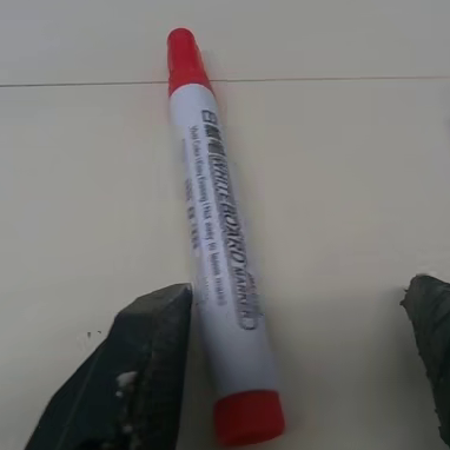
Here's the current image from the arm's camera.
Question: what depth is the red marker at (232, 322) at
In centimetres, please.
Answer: 9.5cm

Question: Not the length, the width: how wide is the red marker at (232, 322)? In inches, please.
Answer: 0.5in

